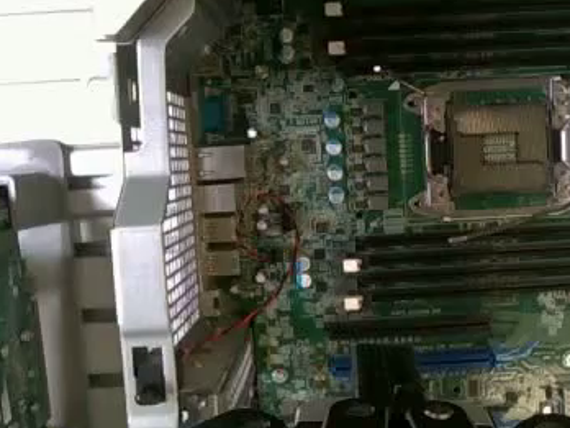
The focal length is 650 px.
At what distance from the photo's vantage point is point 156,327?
215mm

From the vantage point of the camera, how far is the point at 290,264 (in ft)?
1.19

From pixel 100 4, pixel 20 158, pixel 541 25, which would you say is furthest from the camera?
pixel 20 158

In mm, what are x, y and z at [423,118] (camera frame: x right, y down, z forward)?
(76, -52, 347)

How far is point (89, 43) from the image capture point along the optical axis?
0.38m

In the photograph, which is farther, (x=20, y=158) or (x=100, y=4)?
(x=20, y=158)

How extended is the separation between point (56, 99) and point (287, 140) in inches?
5.55

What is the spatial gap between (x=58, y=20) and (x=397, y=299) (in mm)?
254

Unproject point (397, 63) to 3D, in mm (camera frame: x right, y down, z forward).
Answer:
(61, -82, 345)

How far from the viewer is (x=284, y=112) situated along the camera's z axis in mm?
356

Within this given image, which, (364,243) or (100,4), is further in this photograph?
(364,243)

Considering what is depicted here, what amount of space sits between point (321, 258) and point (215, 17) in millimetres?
148

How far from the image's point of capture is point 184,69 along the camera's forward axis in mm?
288

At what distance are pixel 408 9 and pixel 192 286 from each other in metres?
0.19

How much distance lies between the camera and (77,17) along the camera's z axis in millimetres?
382

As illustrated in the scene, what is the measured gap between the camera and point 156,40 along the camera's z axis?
223mm

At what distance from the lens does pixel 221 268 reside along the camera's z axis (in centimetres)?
34.9
